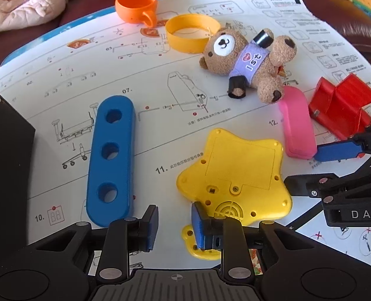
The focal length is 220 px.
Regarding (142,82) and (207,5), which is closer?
(142,82)

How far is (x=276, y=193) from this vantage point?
16.5 centimetres

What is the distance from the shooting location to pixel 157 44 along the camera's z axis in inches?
11.41

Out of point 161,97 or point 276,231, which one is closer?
point 276,231

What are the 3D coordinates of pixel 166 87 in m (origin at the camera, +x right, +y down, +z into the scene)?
(-0.021, -0.074, 0.249)

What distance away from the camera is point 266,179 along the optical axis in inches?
6.67

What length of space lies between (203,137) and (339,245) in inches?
7.28

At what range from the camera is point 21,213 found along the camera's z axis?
0.160 metres

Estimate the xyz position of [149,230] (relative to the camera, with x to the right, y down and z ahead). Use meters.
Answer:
(-0.019, 0.043, 0.112)

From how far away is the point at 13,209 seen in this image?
150 mm

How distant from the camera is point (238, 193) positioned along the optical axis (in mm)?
167

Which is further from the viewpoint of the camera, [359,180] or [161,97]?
[161,97]

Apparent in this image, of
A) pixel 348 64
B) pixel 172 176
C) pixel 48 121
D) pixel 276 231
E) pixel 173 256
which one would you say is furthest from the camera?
pixel 348 64

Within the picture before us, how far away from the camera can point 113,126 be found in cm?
20.1

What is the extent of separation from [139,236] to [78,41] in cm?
33.1

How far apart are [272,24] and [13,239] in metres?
0.485

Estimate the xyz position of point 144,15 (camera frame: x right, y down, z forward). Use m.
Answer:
(-0.062, -0.209, 0.288)

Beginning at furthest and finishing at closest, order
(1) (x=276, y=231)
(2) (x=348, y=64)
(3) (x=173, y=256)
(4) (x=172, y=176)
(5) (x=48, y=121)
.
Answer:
(2) (x=348, y=64), (5) (x=48, y=121), (4) (x=172, y=176), (3) (x=173, y=256), (1) (x=276, y=231)

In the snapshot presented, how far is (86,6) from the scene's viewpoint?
1.517ft

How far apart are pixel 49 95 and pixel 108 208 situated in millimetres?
185

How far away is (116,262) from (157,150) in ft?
0.494

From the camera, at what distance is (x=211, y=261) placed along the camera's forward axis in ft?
0.543

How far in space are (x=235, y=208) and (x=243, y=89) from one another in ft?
0.435
